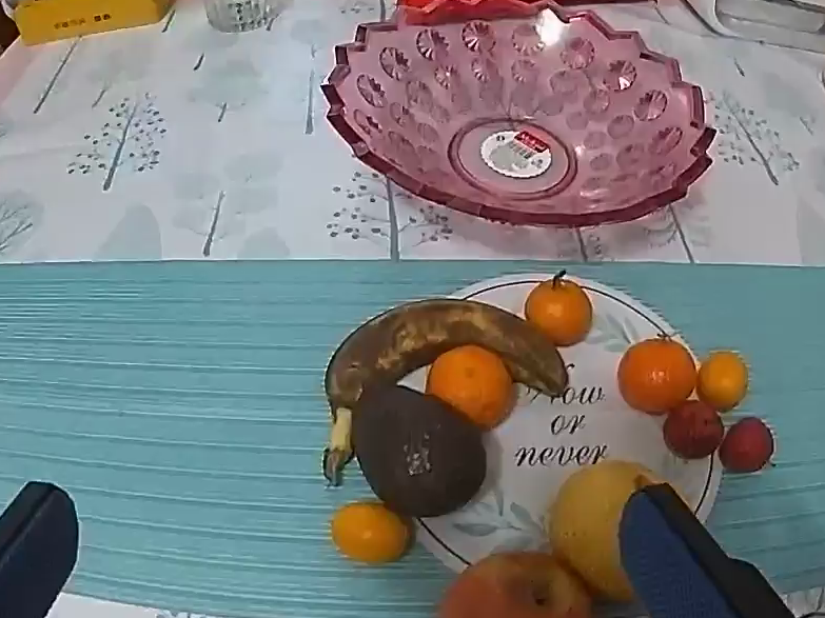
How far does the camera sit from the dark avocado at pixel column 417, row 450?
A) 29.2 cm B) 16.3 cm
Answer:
A
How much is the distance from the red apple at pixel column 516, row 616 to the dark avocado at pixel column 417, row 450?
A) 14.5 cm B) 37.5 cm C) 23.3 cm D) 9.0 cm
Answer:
D
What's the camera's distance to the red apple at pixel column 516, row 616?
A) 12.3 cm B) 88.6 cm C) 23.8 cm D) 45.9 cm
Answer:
C
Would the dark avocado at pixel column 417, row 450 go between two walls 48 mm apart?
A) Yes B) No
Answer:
B
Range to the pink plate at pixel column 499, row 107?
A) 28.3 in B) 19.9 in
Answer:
B
